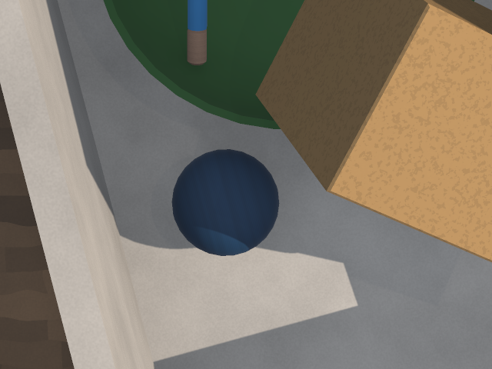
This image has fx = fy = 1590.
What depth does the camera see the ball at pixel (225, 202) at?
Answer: 57.4cm
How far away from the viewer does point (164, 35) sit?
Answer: 60.3cm
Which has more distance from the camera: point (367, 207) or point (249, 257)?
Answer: point (249, 257)
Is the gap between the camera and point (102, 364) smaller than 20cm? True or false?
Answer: false
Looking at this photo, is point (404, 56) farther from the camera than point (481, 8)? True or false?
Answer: false
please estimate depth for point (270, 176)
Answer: 58.9cm
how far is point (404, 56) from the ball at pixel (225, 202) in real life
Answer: 12.8cm
